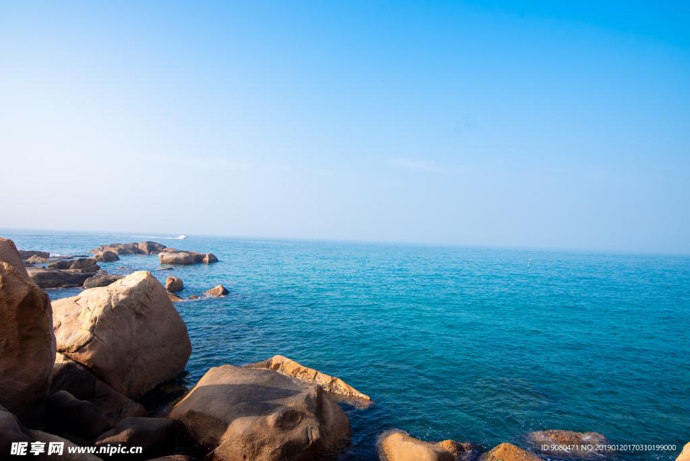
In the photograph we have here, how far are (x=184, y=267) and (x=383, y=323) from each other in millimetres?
41295

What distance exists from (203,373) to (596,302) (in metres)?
40.5

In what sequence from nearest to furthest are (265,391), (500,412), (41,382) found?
(41,382), (265,391), (500,412)

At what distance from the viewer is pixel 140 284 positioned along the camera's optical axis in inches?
512

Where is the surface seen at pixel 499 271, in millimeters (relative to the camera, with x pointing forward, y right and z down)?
(68688, 32348, 8527)

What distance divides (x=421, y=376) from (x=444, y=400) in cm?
233

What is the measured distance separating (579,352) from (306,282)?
29209mm

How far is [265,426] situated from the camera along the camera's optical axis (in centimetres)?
845

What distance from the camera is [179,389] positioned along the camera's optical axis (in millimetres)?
12578

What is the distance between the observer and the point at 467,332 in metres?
23.1

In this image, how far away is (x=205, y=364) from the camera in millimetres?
15203

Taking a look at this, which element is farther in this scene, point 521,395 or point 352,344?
point 352,344

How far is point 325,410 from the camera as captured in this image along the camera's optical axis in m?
9.96

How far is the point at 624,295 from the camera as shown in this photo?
139 ft

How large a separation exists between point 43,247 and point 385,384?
323 ft

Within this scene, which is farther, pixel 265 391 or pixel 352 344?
pixel 352 344

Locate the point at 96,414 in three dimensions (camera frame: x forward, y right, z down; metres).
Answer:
(8.32, -6.29, 4.67)

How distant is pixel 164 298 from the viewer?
13648 mm

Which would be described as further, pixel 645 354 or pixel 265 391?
pixel 645 354

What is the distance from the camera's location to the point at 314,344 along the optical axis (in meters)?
19.1

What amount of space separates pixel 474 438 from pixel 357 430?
3814 mm

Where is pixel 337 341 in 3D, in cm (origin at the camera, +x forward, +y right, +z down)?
(1969, -42, 665)

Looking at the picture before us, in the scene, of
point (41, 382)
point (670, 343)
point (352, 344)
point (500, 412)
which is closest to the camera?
point (41, 382)
